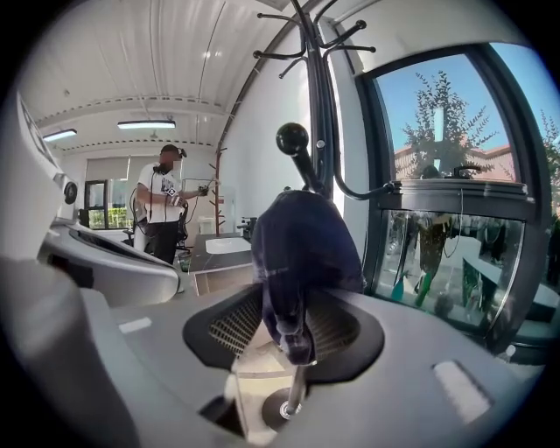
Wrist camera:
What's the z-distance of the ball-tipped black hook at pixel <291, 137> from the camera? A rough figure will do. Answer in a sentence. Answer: The distance between the camera and the ball-tipped black hook at pixel <291, 137> comes out to 0.07m.
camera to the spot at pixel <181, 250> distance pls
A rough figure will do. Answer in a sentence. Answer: From the viewpoint of this photo, the spot at pixel <181, 250> is 2.42m away.
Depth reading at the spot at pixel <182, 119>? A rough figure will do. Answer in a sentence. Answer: In this image, the depth of the spot at pixel <182, 119> is roughly 2.00m.
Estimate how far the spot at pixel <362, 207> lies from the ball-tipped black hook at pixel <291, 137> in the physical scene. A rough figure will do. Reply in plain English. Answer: Straight-line distance, the ball-tipped black hook at pixel <291, 137> to the spot at pixel <362, 207>: 0.54m.
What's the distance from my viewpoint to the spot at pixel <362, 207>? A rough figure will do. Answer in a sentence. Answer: The z-distance from the camera to the spot at pixel <362, 207> is 0.50m.
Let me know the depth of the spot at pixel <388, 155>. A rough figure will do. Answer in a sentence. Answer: The distance between the lens and the spot at pixel <388, 155> is 0.47m.
